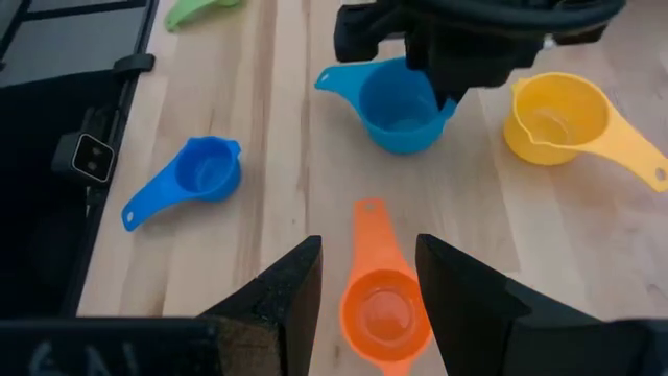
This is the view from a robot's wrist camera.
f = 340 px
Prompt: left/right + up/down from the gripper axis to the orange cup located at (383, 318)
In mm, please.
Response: 29 millimetres to the right, 144 millimetres down

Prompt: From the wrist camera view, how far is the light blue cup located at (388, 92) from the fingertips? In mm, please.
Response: around 261 millimetres

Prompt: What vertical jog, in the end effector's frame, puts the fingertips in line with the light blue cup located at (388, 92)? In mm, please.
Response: 29 millimetres up

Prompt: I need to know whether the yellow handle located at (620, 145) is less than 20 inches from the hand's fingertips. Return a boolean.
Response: true

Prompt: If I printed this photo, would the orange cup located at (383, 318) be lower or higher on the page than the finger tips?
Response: lower

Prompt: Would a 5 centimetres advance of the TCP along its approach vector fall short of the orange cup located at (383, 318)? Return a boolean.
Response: true

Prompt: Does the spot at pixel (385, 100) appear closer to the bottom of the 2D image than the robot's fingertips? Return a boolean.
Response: false

